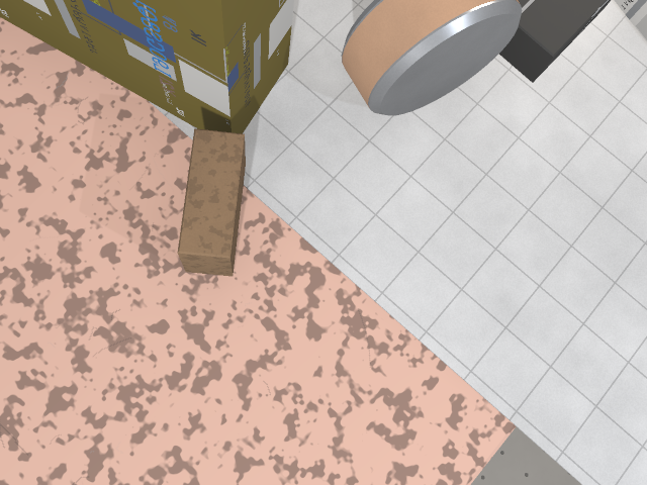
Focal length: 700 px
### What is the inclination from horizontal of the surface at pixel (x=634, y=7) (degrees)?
90

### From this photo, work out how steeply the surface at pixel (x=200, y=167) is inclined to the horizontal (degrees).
0

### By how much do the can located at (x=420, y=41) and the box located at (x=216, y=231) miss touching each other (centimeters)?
6

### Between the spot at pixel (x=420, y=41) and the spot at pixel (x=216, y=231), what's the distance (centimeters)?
12

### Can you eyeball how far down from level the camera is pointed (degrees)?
74

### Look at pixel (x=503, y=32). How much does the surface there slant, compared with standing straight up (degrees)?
0

